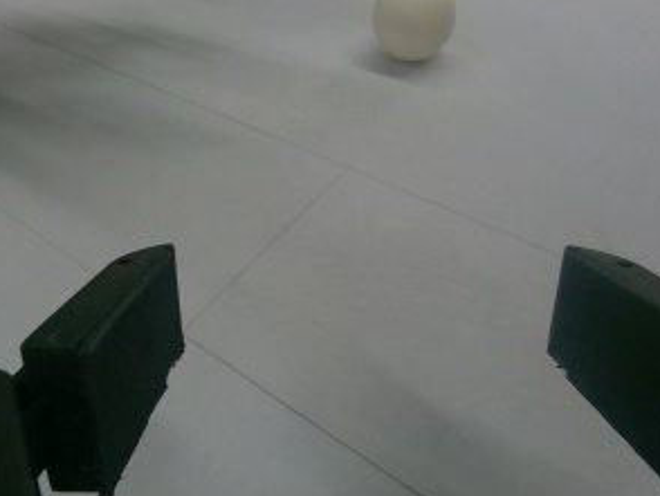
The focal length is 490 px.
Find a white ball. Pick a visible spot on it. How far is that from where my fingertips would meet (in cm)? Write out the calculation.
Where the fingertips would meet: pixel (358, 277), depth ≈ 11.2 cm
White ball: pixel (414, 7), depth ≈ 22.1 cm
Forward = object depth − fingertip depth = 22.1 − 11.2 = 10.9 cm
Right of the fingertips ≈ 3.4 cm
Down from the fingertips ≈ -11.6 cm
Straight-line distance = √(forward² + right² + down²) = √(10.9² + 3.4² + (-11.6)²) = 16.3 cm
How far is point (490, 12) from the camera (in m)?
0.290
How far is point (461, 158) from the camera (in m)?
0.199
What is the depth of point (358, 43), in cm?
26.4
